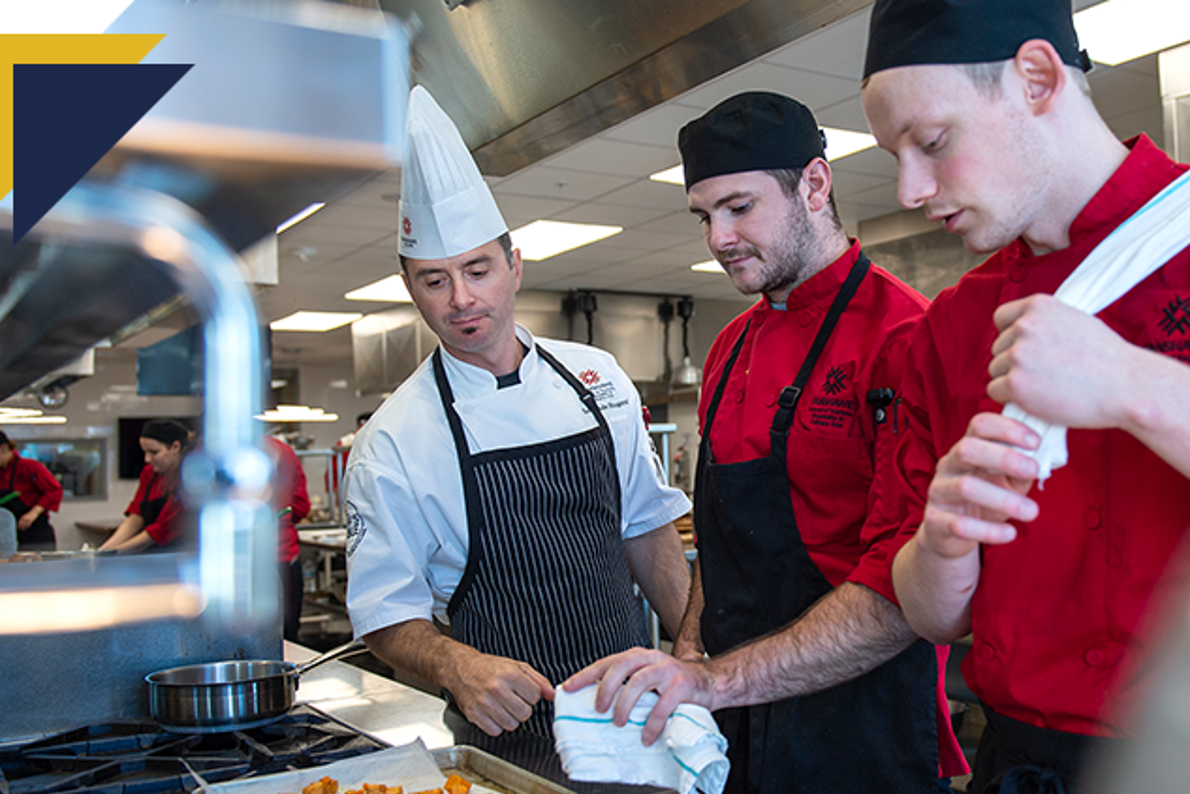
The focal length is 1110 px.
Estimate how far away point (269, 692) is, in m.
1.708
